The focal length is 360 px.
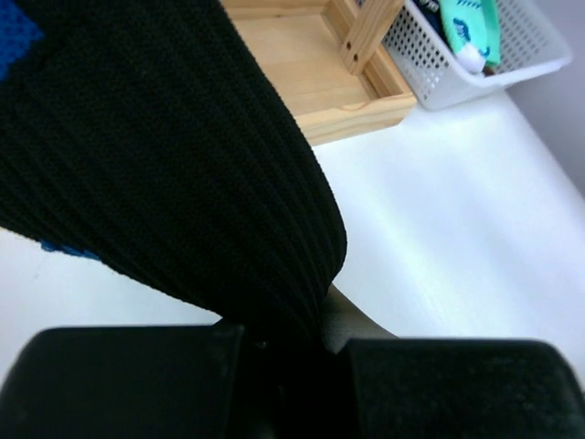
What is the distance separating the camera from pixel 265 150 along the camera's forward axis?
0.230 feet

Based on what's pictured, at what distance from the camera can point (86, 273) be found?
327 mm

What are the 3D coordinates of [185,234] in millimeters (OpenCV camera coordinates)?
(-20, 3, 64)

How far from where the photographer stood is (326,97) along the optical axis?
0.497 m

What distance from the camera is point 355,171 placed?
46.5 centimetres

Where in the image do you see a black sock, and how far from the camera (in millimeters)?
(164, 155), 61 millimeters

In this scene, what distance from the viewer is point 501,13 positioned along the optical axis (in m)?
0.603

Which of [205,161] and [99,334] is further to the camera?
[205,161]

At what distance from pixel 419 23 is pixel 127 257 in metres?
0.512

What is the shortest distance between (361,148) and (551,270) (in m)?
0.318

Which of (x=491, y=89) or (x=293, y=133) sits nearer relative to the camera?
(x=293, y=133)

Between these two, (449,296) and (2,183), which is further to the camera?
(449,296)

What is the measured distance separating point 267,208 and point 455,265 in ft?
1.433

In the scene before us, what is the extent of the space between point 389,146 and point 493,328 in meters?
0.268

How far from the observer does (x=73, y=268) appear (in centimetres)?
32.5

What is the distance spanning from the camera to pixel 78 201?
0.198ft

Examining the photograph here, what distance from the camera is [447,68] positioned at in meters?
0.458

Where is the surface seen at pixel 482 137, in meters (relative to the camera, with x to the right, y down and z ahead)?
(0.295, -0.132, 0.566)
